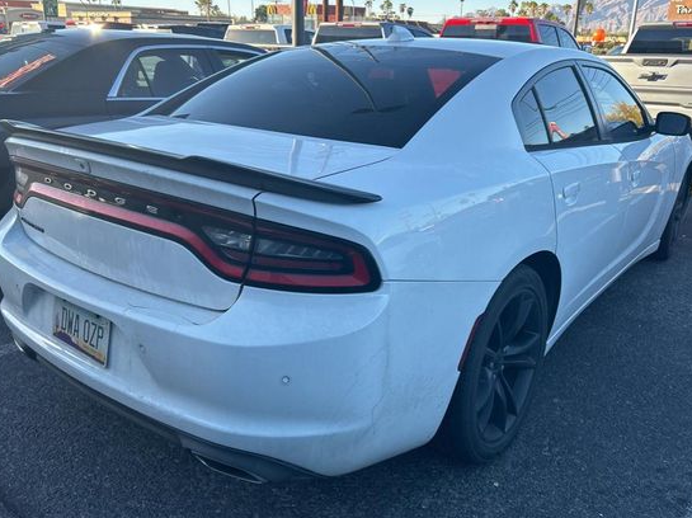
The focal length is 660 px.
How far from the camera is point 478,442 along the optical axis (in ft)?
8.04

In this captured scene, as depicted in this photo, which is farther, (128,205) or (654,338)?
(654,338)

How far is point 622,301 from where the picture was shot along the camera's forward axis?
4.38 m

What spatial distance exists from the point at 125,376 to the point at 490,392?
134 cm

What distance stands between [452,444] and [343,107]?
1.38 meters

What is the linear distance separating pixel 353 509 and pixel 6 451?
4.48ft

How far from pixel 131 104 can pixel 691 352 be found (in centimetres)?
393

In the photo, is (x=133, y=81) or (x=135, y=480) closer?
(x=135, y=480)

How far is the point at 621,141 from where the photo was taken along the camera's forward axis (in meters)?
3.53

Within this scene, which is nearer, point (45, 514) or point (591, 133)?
point (45, 514)

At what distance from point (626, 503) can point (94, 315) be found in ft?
6.46

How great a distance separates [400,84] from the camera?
2.75 metres

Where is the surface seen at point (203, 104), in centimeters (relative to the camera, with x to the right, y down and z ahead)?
(-64, -69, 297)

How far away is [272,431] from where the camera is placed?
6.07 ft

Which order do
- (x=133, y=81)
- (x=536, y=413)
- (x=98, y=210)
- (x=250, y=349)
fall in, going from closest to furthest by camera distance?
(x=250, y=349) < (x=98, y=210) < (x=536, y=413) < (x=133, y=81)

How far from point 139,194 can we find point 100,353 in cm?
52

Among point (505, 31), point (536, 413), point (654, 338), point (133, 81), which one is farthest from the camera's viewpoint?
point (505, 31)

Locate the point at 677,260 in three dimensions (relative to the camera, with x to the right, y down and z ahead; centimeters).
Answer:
(265, 1, 527)

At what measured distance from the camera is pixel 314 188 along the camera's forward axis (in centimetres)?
179

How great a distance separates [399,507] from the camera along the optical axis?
2.36 m

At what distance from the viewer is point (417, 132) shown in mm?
2368

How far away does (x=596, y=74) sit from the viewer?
3.61 metres

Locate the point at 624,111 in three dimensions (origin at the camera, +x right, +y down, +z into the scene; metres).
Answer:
(1.65, -0.88, 3.91)
